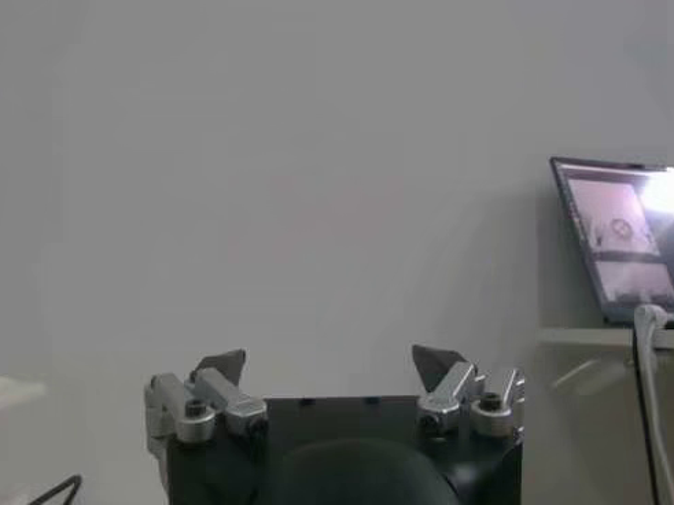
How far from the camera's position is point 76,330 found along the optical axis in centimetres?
52.7

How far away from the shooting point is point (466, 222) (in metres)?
0.667

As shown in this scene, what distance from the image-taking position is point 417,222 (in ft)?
2.131

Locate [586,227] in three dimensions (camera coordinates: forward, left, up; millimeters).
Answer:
(639, -346, 35)

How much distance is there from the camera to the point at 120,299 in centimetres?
54.3

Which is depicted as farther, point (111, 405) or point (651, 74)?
point (651, 74)

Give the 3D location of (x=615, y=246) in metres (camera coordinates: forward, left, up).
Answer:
(0.636, -0.384, 0.008)

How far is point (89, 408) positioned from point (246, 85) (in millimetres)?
457

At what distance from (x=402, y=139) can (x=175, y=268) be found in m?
0.366

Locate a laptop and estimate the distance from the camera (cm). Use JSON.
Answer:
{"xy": [658, 239], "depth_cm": 66.3}

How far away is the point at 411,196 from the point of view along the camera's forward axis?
65.3 cm

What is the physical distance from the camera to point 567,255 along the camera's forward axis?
69.6cm

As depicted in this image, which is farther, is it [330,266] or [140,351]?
[330,266]

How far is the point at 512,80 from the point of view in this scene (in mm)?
727

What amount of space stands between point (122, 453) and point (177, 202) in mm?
312

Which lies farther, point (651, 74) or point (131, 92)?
point (651, 74)

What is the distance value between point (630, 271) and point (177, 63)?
2.192 ft

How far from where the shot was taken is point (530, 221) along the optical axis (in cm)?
69.2
